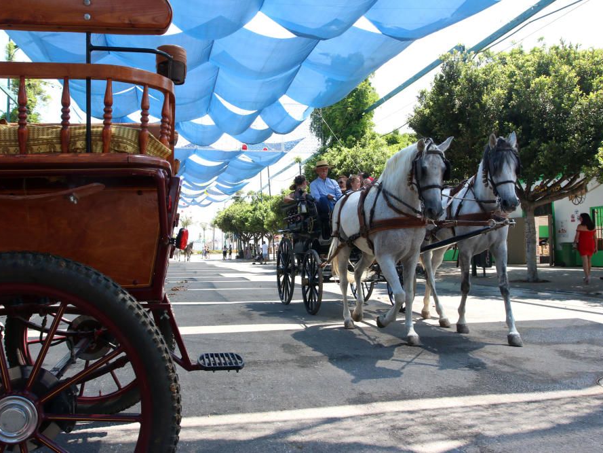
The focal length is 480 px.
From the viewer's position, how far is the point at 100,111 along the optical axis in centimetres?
1079

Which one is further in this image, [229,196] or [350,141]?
[229,196]

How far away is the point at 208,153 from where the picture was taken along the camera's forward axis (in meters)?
25.0

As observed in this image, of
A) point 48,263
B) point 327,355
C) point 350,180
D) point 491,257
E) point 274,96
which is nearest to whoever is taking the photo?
point 48,263

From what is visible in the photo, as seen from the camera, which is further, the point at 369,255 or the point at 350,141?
the point at 350,141

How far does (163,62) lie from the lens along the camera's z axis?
259 cm

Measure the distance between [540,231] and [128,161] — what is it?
21.9 metres

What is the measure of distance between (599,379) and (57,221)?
4289mm

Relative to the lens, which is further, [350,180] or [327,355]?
[350,180]

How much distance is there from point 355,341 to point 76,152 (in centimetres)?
417

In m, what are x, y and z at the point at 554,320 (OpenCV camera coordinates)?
(3.54, 1.31, 6.82)

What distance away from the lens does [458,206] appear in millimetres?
6379

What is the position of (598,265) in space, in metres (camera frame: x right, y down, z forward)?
(10.22, 1.33, 16.81)

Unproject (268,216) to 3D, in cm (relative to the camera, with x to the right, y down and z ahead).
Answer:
(-257, -78, 3691)

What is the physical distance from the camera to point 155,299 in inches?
87.8

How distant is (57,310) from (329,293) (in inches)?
359

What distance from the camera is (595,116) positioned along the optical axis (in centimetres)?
1089

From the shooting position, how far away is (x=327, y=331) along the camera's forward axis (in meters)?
6.08

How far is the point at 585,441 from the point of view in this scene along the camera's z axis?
9.43ft

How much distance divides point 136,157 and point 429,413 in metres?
2.61

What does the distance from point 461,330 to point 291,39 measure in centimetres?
740

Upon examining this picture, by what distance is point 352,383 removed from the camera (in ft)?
13.1

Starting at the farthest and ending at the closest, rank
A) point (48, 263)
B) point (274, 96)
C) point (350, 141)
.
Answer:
point (350, 141) > point (274, 96) > point (48, 263)
